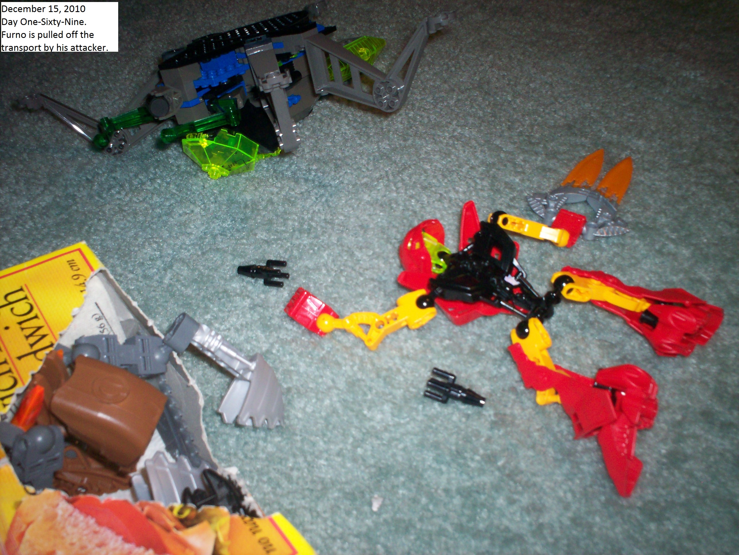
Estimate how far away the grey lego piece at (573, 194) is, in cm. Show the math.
Edges: (527, 196), (623, 195)
True size: about 5.7 cm
Apparent size = sqrt((623 - 527)^2 + (196 - 195)^2) = 96 px
Focal length: about 770 px
Depth = focal length * true size / apparent size = 770 * 5.7 / 96 = 45.7 cm
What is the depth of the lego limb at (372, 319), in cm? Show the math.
Edges: (316, 322), (425, 294)
True size: about 6.1 cm
Apparent size = sqrt((425 - 316)^2 + (322 - 294)^2) = 113 px
Depth = focal length * true size / apparent size = 770 * 6.1 / 113 = 41.6 cm
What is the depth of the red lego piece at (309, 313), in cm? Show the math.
Edges: (297, 289), (338, 317)
True size: about 2.8 cm
Apparent size = sqrt((338 - 297)^2 + (317 - 289)^2) = 50 px
Depth = focal length * true size / apparent size = 770 * 2.8 / 50 = 43.1 cm
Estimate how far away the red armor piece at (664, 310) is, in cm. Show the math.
Edges: (562, 269), (708, 340)
True size: about 7.9 cm
Apparent size = sqrt((708 - 562)^2 + (340 - 269)^2) = 162 px
Depth = focal length * true size / apparent size = 770 * 7.9 / 162 = 37.5 cm
